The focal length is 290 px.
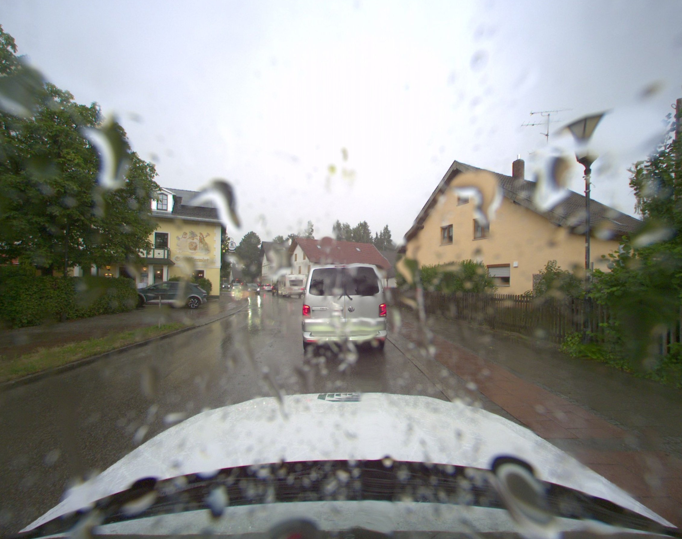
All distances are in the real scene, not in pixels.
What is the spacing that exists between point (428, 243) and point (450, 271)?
9433mm

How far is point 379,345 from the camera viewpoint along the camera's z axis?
19.2 feet

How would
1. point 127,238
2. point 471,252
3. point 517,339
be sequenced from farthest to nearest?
point 471,252, point 127,238, point 517,339

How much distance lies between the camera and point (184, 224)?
80.8ft

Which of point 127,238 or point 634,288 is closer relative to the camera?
point 634,288

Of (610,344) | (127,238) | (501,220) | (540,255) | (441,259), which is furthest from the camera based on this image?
(441,259)

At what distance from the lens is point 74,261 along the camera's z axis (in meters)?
11.2

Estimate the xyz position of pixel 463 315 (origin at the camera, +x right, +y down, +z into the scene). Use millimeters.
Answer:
(4290, 1623, 10230)

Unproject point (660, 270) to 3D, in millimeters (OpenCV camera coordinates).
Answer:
(4859, 18, 4494)

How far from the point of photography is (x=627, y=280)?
4.58 m

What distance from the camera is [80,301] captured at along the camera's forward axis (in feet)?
35.7

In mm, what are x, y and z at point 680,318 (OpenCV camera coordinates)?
(4752, 689, 4116)

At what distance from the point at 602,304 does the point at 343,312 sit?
448 cm

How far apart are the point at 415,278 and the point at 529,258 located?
5.37 meters

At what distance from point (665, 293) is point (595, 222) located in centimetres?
1082

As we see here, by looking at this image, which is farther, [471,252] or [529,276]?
[471,252]

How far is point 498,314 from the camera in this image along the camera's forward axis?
8.35 meters

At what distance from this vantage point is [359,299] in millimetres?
6020

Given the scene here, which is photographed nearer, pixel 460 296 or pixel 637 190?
pixel 637 190

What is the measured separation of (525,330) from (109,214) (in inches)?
563

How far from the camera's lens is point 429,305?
12821 mm

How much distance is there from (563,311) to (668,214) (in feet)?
7.49

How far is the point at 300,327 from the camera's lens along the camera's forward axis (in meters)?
5.89
